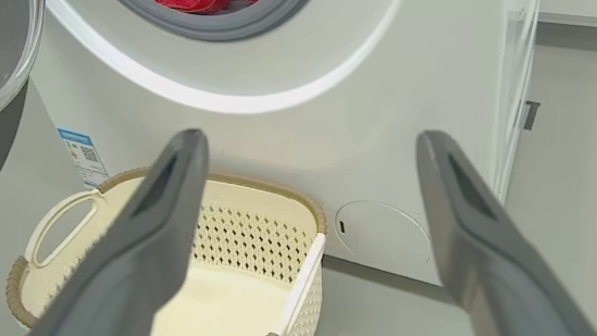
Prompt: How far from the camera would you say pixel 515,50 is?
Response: about 47.2 centimeters

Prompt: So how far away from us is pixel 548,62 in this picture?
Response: about 99.9 centimeters

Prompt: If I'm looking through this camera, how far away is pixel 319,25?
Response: about 47.7 centimeters

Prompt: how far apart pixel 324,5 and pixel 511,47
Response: about 16.0 centimeters

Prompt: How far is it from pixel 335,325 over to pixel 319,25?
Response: about 33.8 centimeters

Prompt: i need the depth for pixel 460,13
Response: about 40.4 centimeters

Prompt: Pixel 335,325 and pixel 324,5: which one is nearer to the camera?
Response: pixel 324,5

